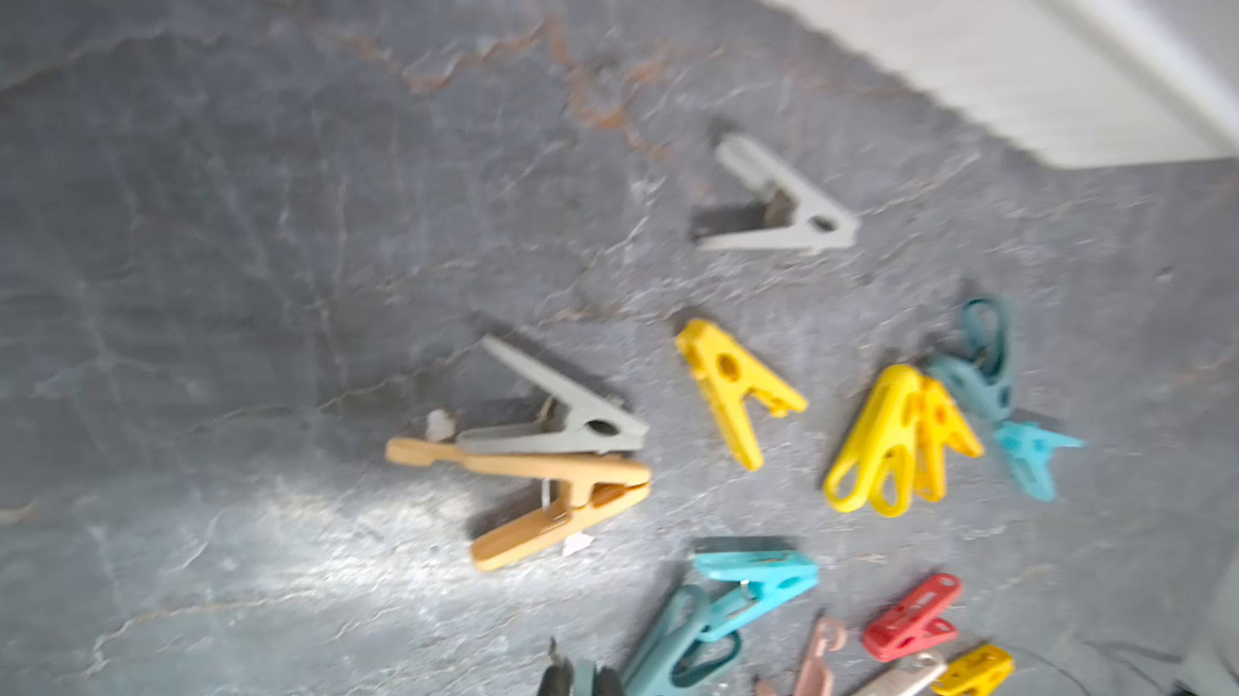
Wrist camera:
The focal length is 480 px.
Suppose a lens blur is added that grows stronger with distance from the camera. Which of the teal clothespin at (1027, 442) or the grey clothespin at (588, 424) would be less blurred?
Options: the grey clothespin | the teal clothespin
the grey clothespin
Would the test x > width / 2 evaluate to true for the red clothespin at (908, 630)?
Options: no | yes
yes
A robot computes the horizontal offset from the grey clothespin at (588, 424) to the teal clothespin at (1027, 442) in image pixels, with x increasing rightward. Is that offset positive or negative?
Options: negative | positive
positive
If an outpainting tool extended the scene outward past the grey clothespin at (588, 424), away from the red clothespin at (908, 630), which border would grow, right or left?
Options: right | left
left
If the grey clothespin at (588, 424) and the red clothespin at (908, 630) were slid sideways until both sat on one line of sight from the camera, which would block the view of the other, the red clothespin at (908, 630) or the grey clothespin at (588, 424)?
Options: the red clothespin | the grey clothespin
the grey clothespin
